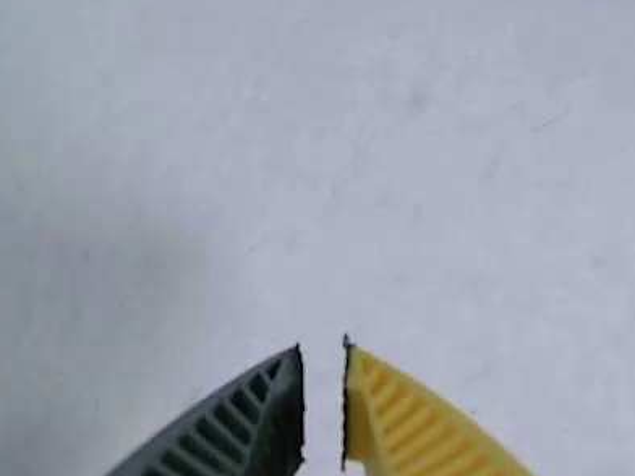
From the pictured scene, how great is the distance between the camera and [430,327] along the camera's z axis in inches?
7.38

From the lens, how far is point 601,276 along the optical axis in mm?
202

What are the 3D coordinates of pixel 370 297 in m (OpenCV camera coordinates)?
(0.014, 0.015, 0.187)

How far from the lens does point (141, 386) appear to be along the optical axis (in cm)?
17.0

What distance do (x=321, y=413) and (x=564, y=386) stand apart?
65 mm

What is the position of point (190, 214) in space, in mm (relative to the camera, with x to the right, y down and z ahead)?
(-32, -6, 185)

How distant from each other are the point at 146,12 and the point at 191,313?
0.275ft

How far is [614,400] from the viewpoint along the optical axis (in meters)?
0.191

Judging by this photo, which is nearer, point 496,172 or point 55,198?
point 55,198

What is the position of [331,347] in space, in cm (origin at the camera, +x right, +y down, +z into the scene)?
(0.3, 2.7, 18.1)

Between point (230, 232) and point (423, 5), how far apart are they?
0.093 meters

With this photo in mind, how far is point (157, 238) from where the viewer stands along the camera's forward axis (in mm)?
181

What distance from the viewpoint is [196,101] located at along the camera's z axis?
19.5 cm

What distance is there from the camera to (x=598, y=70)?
0.224 meters

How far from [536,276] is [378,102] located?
0.214ft

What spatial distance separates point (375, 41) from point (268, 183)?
0.183 feet

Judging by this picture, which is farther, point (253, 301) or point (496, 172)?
point (496, 172)

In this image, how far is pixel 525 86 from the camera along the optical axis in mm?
217

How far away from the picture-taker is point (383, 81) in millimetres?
208

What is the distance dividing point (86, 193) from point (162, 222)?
1.9cm
